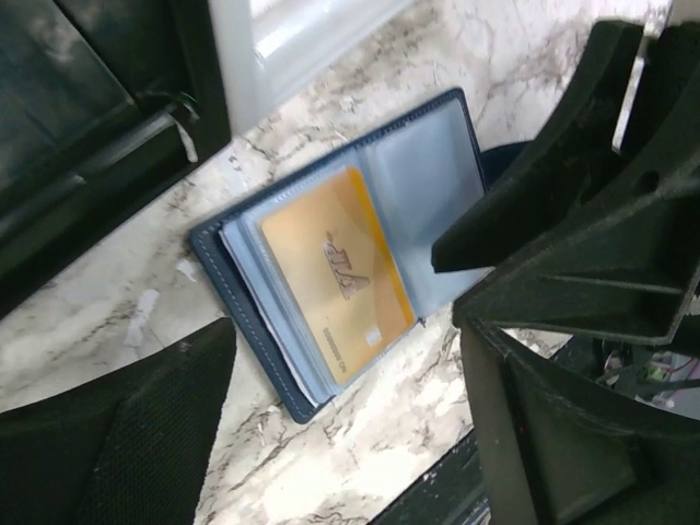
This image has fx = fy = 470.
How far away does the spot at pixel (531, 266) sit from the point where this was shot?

Approximately 16.6 centimeters

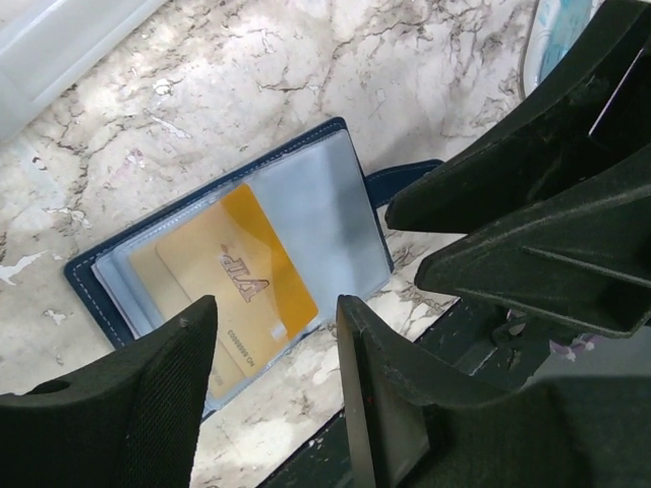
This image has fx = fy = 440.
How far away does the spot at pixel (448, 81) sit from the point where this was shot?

Approximately 29.9 centimeters

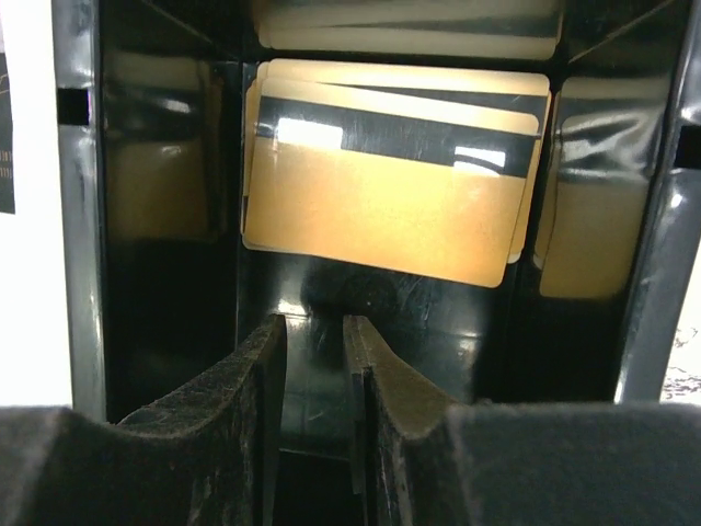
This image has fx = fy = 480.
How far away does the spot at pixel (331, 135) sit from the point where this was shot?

Approximately 14.9 centimeters

